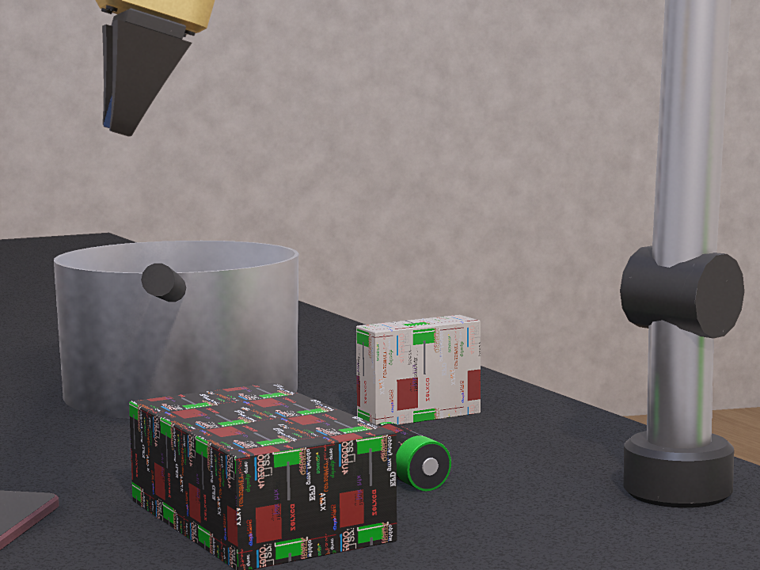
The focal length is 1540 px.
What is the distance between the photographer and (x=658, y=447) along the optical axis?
3.165ft

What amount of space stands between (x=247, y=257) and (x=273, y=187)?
9.956ft

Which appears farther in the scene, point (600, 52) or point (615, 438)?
point (600, 52)

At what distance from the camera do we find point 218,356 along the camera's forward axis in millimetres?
1195

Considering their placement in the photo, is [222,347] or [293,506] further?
[222,347]

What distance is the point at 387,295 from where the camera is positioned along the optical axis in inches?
177.13

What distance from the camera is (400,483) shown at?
1016mm

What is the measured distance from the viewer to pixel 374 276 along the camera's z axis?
14.702ft

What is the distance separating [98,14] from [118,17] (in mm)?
3639

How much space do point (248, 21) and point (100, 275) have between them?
10.463 ft

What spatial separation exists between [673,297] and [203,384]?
0.411m

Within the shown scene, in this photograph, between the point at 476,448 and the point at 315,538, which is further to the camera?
the point at 476,448

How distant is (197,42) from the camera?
13.994 ft

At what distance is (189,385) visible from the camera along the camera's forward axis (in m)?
1.192

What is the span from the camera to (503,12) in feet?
14.613

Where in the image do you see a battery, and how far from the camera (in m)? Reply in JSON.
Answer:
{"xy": [419, 458], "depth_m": 0.991}

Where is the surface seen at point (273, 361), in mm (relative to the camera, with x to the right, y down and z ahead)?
(-85, 61, 1232)

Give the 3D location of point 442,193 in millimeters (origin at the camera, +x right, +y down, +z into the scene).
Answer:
(183, -266, 4492)
